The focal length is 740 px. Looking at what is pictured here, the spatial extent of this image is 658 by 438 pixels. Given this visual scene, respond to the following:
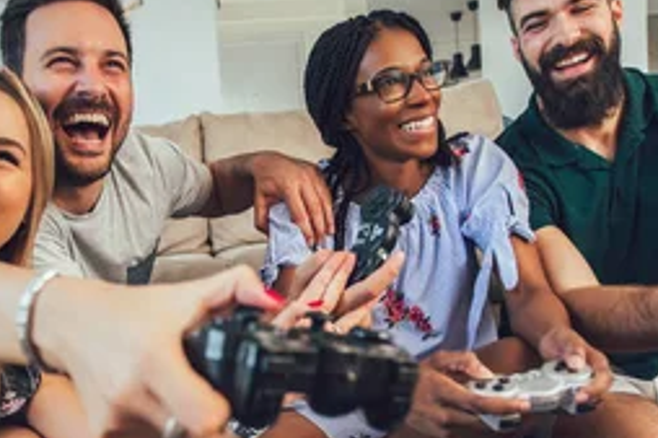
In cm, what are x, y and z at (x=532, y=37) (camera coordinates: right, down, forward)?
(42, -37, 167)

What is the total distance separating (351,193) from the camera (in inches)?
61.1

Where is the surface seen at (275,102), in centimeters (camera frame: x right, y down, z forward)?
(-66, -133, 884)

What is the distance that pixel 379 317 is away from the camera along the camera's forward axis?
1429 mm

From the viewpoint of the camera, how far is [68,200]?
1.39 m

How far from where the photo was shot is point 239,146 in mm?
3177

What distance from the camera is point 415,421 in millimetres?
1242

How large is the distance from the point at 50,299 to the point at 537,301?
1.03 m

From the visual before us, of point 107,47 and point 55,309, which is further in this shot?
point 107,47

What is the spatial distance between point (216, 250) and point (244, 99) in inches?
238

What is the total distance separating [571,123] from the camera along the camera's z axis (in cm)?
166

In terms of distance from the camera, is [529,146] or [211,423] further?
[529,146]

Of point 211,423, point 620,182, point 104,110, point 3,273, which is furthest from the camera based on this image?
point 620,182

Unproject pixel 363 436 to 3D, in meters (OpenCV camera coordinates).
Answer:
(0.06, 0.42, 1.43)

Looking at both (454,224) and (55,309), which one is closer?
(55,309)

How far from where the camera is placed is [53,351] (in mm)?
513

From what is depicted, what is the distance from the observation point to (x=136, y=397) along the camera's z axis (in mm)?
469

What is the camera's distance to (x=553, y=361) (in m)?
1.11

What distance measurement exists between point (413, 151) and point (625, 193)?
1.52 ft

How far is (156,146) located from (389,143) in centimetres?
53

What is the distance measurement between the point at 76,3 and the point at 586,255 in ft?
3.70

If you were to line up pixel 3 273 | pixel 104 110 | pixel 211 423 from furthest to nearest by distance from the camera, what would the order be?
1. pixel 104 110
2. pixel 3 273
3. pixel 211 423

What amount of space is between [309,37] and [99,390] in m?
8.24
